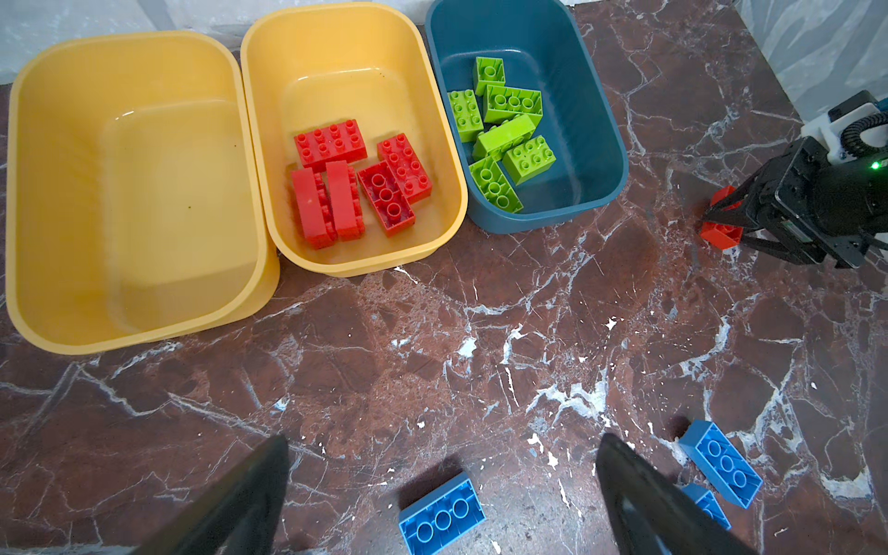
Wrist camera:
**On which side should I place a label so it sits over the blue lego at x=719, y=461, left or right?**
right

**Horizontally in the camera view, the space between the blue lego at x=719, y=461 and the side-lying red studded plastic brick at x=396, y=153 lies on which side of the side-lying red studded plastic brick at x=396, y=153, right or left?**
right

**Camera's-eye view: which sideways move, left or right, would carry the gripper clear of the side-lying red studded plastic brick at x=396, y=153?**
right

